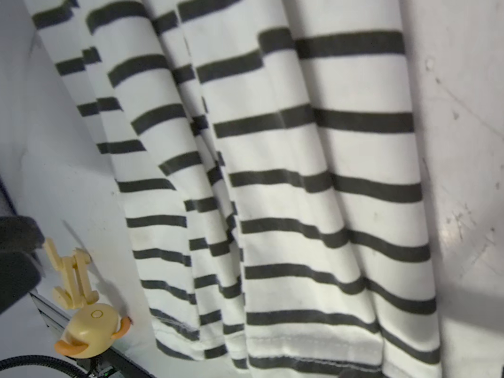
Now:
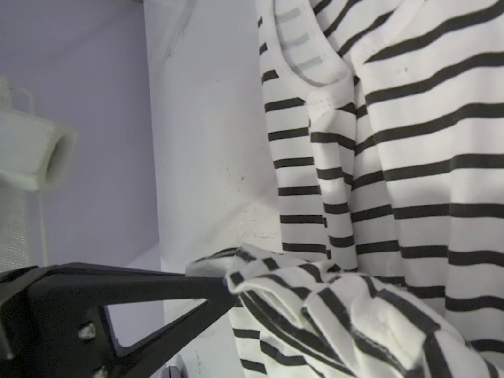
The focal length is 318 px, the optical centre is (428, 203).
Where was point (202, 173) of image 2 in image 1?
out of view
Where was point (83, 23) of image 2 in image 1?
out of view
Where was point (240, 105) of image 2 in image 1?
out of view
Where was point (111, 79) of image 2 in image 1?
out of view
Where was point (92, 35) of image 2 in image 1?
out of view
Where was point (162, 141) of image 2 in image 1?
out of view
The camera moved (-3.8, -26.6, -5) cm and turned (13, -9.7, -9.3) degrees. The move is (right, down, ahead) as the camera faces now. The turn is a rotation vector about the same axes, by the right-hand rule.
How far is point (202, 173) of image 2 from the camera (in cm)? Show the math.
In image 1: out of view, so can't triangulate
Estimated depth ≈ 36.0 cm
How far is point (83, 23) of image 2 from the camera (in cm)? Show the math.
In image 1: out of view, so can't triangulate
Estimated depth ≈ 44.9 cm
